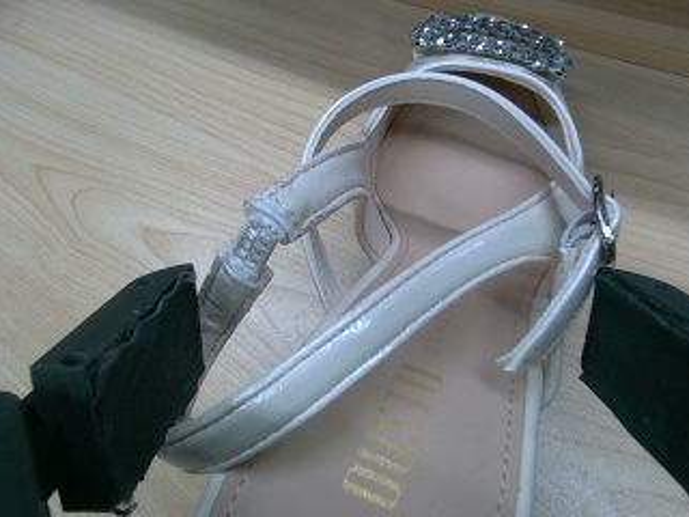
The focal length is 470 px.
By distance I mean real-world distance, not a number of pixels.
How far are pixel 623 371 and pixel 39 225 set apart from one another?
0.699 ft

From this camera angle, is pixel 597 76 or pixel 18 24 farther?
pixel 18 24

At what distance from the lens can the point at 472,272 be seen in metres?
0.10

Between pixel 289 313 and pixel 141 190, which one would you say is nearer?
pixel 289 313

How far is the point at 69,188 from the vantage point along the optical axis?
8.08 inches

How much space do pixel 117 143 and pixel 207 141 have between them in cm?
4.3

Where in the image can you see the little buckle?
(601, 222)

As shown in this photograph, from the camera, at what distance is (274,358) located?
157 mm

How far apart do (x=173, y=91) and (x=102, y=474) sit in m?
0.21

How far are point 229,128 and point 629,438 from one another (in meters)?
0.20

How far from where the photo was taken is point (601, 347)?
0.08 m

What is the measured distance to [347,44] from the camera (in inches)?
9.57

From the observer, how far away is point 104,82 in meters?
0.24

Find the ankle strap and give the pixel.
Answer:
(380, 313)

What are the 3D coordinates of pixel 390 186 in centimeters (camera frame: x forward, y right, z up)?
(16.9, 1.7, 2.6)

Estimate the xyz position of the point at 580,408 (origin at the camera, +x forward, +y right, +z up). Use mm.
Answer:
(140, 72, -45)

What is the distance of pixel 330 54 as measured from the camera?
9.45 inches

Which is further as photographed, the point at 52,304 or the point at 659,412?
the point at 52,304

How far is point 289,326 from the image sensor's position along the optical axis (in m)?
0.16
